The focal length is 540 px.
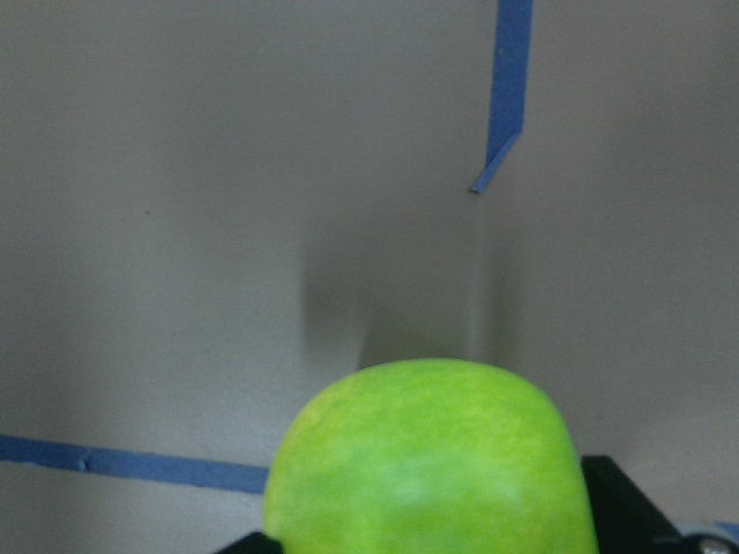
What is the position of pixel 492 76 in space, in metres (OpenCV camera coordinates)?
(0.036, -0.059, 0.158)

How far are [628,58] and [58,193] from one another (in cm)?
18.7

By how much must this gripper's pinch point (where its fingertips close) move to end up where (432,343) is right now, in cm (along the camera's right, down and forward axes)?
(0.7, -3.7, 0.8)

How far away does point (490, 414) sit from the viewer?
0.145m

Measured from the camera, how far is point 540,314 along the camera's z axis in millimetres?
162

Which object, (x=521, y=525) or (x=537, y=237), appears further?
(x=537, y=237)

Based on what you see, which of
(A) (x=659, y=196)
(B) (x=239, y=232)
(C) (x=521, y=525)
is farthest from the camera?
(B) (x=239, y=232)

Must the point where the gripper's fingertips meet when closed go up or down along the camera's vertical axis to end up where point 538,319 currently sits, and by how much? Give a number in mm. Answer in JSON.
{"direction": "up", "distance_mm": 45}

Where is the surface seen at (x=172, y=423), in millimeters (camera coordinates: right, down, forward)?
(-69, 50, 185)

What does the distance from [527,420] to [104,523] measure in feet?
0.509

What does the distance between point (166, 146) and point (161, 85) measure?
0.019m

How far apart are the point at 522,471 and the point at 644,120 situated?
4.07 inches

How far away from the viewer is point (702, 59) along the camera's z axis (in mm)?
149

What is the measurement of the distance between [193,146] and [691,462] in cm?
18.3

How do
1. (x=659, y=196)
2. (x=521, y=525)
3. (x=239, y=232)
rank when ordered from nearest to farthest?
1. (x=521, y=525)
2. (x=659, y=196)
3. (x=239, y=232)

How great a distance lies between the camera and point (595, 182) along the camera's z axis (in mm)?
157

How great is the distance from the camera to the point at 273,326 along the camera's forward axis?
0.176 metres

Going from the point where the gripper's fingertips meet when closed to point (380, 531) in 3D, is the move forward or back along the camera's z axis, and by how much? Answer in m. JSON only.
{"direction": "back", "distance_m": 0.027}

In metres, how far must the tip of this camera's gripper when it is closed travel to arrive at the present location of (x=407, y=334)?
0.041

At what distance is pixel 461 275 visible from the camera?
0.165 metres

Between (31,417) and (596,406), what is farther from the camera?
(31,417)

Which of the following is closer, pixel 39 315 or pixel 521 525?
pixel 521 525

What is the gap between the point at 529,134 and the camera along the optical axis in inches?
6.23

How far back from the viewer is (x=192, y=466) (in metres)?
0.186

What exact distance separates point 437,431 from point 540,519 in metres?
0.032

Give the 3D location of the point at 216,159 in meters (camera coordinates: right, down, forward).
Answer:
(-0.050, -0.038, 0.174)

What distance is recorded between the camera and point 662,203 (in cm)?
15.4
